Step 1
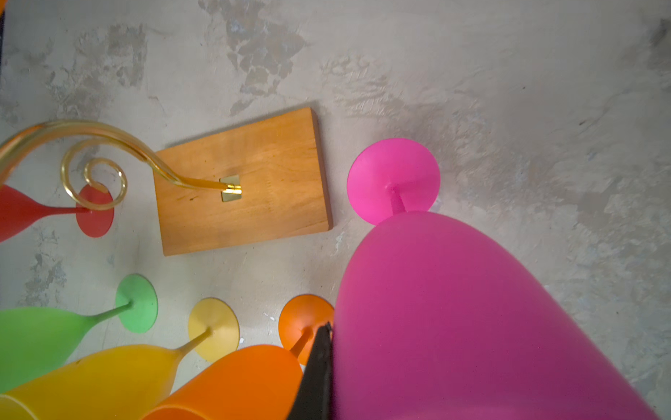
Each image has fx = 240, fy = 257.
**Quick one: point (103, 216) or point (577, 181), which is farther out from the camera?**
point (103, 216)

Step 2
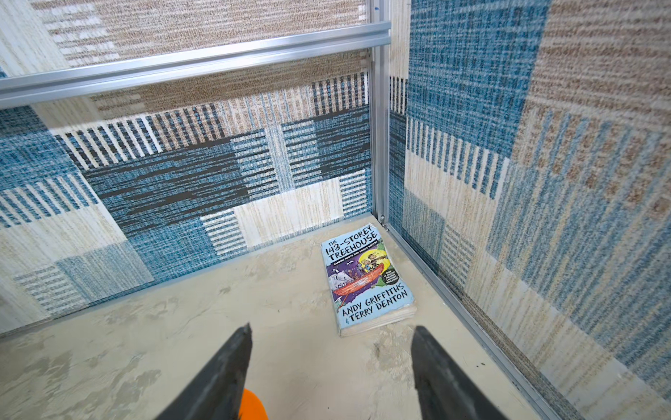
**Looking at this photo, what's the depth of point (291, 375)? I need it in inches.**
14.3

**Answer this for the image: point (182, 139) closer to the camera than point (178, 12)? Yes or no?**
No.

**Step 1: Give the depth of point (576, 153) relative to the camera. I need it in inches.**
8.4

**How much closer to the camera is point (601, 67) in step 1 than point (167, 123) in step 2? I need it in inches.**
8.5

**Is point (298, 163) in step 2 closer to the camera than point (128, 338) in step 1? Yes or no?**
No.

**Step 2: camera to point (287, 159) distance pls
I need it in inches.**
21.0

